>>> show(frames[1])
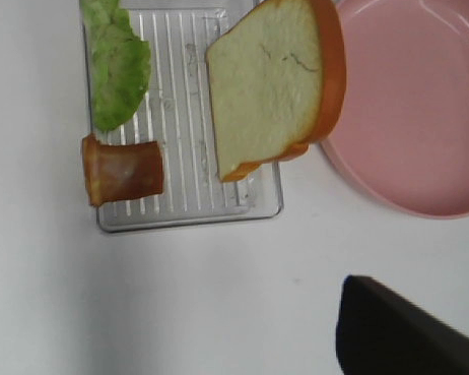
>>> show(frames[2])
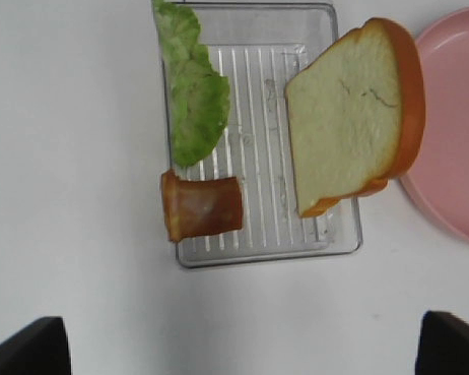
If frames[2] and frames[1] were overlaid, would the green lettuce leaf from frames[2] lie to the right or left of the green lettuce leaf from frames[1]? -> Right.
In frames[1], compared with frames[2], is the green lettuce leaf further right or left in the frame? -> Left.
